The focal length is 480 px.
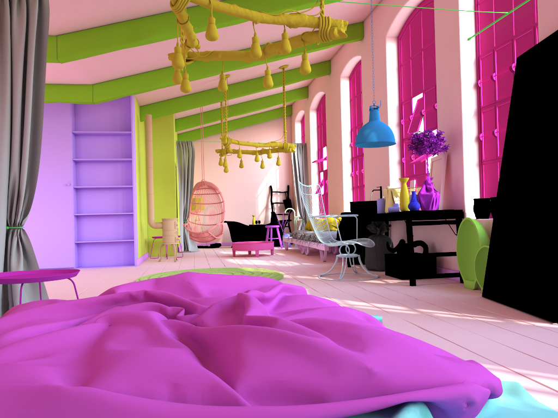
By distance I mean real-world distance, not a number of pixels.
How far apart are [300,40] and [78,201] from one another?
5.72 m

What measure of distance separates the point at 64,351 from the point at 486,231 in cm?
447

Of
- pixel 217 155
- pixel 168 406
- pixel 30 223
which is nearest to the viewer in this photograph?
pixel 168 406

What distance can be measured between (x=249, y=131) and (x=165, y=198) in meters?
4.50

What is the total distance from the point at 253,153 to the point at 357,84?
2585 millimetres

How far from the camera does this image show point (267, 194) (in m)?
14.3

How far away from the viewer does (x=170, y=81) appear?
775cm

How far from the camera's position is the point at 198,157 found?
45.9 ft

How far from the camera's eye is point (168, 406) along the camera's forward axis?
1.11m

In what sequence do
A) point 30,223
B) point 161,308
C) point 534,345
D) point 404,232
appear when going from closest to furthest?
point 161,308 < point 534,345 < point 404,232 < point 30,223

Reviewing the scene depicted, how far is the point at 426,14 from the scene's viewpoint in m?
6.59

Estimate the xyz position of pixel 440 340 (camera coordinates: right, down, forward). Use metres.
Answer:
(0.98, 0.77, 2.94)

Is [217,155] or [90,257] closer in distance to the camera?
[90,257]

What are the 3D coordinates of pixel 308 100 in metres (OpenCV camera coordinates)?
(0.75, -2.91, 12.36)

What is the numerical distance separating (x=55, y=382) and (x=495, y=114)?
5108 millimetres

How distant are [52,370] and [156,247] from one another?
9.54 m

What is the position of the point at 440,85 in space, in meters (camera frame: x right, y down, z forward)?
(1.95, -1.56, 5.85)

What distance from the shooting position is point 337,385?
4.23 feet

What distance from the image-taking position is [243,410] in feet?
3.73

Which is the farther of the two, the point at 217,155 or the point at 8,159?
the point at 217,155

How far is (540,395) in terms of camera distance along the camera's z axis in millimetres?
2021

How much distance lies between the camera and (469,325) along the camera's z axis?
333cm

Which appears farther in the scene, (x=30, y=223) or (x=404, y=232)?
(x=30, y=223)
